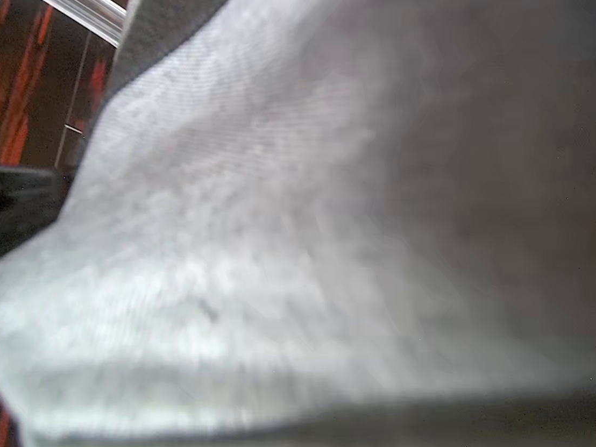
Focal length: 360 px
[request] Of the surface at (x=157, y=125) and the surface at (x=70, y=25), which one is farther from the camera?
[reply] surface at (x=70, y=25)
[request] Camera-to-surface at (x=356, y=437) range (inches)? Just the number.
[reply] 1.5
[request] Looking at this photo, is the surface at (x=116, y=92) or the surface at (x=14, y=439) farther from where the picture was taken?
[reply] surface at (x=14, y=439)
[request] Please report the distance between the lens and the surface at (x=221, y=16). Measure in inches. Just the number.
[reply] 2.5
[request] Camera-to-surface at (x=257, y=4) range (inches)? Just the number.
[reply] 2.4
